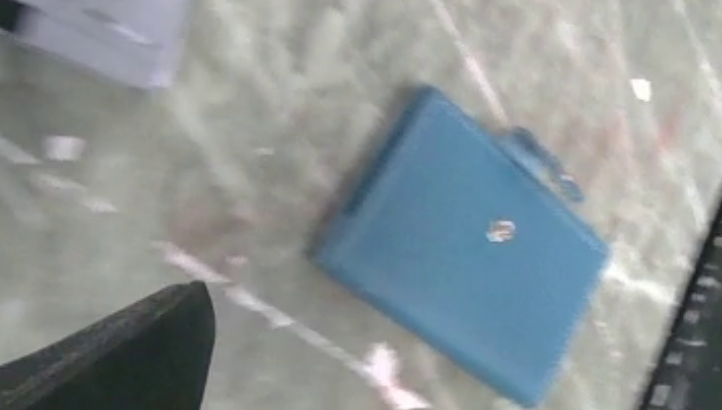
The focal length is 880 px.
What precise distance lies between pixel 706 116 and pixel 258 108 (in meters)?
0.231

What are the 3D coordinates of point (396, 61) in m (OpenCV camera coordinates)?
(0.014, -0.052, 0.319)

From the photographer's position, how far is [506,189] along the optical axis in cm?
32.2

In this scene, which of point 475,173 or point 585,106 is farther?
point 585,106

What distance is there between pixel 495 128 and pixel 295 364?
4.72 inches

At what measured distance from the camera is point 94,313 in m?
0.266

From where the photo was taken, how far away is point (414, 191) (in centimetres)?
30.4

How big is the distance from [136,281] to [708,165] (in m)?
0.274

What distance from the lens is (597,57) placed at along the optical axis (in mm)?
370

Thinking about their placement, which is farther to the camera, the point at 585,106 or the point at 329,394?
the point at 585,106

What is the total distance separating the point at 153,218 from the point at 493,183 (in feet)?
0.392

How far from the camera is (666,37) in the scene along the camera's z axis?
0.393 meters

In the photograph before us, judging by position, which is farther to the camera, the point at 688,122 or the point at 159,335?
the point at 688,122

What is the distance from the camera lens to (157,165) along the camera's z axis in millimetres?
276

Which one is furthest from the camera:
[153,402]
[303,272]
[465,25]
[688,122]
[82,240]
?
[688,122]

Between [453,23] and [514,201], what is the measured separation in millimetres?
72

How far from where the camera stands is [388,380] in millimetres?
315

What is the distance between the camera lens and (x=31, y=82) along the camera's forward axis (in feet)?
0.849

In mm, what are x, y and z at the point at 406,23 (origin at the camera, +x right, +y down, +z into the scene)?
(18, -66, 321)

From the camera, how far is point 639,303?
38.1cm

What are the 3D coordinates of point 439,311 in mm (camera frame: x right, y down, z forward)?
(28, 38, 310)

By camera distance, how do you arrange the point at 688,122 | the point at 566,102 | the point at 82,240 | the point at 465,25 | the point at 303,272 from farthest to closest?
the point at 688,122 → the point at 566,102 → the point at 465,25 → the point at 303,272 → the point at 82,240

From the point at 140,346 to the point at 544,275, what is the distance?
0.750 ft
